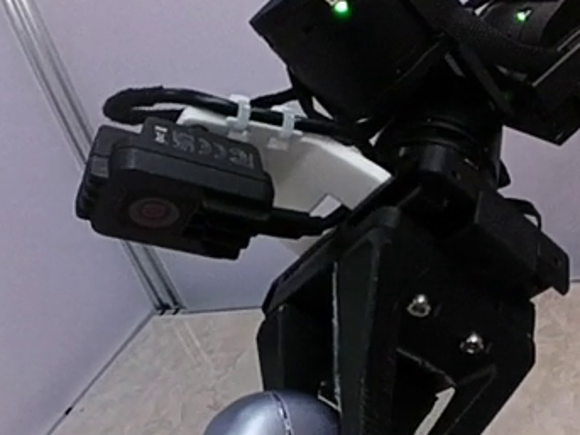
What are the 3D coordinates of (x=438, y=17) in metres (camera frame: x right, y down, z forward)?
(0.058, -0.081, 0.226)

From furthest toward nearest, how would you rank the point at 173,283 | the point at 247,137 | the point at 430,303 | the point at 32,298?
the point at 173,283
the point at 32,298
the point at 247,137
the point at 430,303

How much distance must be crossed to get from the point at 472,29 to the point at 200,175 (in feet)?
0.43

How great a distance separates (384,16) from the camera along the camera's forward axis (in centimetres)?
22.6

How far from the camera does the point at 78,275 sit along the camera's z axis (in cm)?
81.0

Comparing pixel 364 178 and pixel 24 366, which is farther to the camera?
pixel 24 366

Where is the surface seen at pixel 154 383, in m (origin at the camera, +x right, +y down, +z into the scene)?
(-0.166, 0.197, 0.692)

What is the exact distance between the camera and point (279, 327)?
19.3 cm

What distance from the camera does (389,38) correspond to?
22.9 cm

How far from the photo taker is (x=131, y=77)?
0.76 m

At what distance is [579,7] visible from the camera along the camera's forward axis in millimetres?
221

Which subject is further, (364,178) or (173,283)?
(173,283)

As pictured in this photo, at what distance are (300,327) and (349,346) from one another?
43mm

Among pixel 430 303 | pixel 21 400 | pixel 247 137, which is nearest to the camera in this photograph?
pixel 430 303

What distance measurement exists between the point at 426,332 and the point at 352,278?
2.6 centimetres

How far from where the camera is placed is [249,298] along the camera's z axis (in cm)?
86.5

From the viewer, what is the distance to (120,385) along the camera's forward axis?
2.362ft

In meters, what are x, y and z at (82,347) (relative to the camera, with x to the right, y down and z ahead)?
(-0.293, 0.176, 0.791)

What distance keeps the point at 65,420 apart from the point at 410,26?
66.0 centimetres

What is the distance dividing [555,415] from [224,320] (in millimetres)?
460

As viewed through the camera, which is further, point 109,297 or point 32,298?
point 109,297

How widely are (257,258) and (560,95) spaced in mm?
623

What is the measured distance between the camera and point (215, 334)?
0.74 meters
